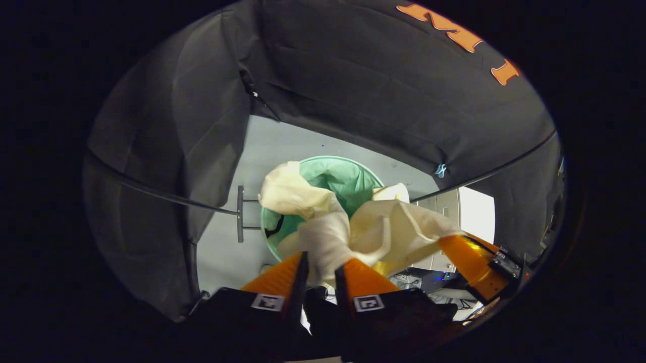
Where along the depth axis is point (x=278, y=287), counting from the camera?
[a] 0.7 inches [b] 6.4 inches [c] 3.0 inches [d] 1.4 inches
c
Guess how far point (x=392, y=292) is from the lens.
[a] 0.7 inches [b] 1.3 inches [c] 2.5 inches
c
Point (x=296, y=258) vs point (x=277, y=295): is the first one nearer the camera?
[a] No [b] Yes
a
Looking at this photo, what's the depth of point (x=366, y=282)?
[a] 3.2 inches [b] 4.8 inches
a
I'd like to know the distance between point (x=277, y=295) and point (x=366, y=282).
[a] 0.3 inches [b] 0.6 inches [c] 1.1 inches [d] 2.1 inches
d
